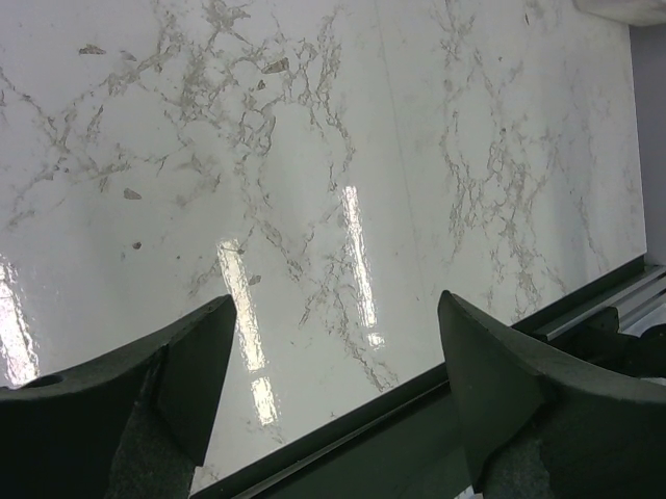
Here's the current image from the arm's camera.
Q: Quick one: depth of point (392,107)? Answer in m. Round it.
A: 0.38 meters.
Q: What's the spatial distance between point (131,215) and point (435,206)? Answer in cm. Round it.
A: 28 centimeters.
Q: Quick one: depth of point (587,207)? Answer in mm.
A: 579 millimeters.
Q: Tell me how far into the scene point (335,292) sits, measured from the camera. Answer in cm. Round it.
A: 35 centimeters.
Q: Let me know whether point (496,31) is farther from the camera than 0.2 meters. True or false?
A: True.
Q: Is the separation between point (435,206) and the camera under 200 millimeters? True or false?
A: False.
